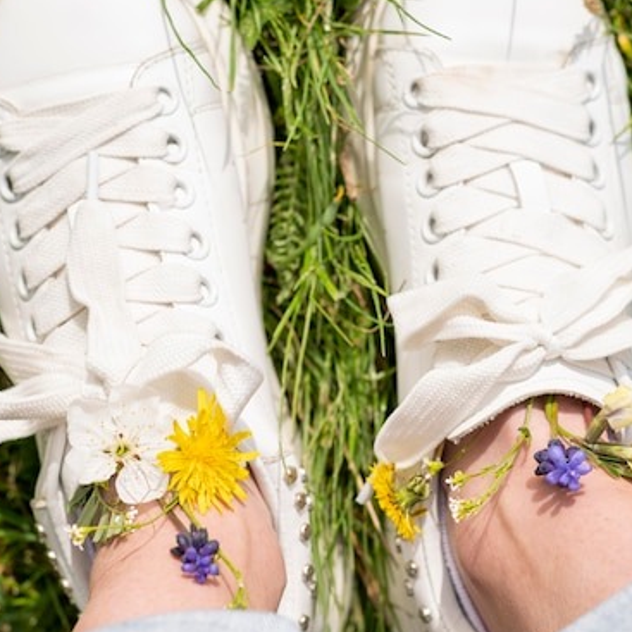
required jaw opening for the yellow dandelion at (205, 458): 3.7 cm
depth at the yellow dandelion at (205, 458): 54.6 cm
